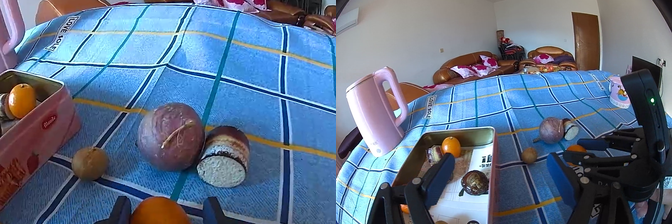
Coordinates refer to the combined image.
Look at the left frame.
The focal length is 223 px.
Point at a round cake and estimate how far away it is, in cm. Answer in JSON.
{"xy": [223, 162], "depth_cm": 13.6}
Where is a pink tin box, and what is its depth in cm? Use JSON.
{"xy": [18, 156], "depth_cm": 14.8}
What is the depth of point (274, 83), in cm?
23.3
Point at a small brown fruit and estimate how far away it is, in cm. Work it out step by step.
Location: (90, 163)
Endpoints: (90, 146), (90, 180)
Size in pixels = 180 - 146 = 34 px
True size ≈ 2.4 cm
Distance from the camera = focal length · true size / size in pixels = 223 · 2.4 / 34 = 15.7 cm
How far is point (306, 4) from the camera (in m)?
2.396
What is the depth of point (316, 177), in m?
0.145
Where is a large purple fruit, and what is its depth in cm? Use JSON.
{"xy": [170, 142], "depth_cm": 13.4}
